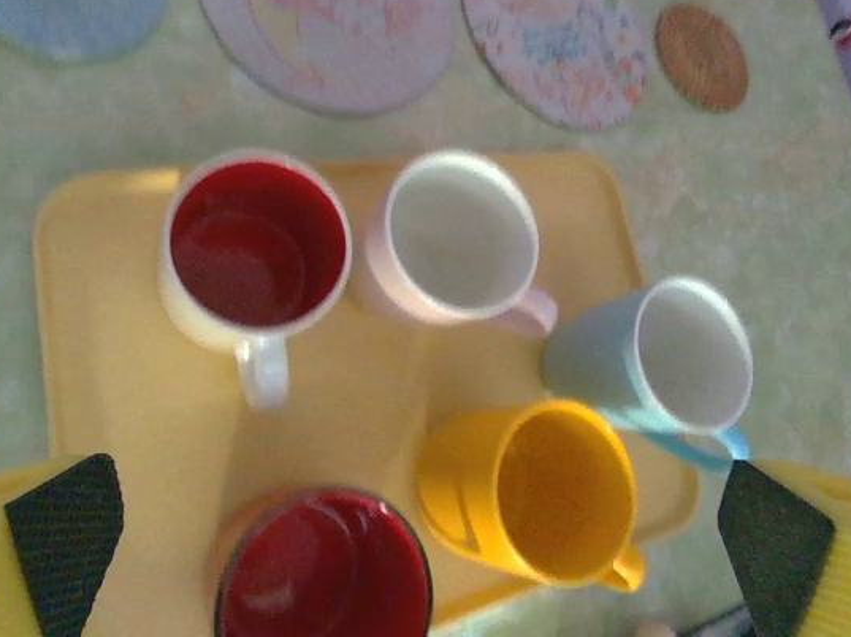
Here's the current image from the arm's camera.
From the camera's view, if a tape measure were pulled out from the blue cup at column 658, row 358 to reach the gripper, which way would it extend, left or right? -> left
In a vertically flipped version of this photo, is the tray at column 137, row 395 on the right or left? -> left
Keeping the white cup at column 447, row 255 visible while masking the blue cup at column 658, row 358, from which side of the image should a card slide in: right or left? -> right
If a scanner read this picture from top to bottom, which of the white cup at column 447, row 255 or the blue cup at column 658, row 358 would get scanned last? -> the blue cup
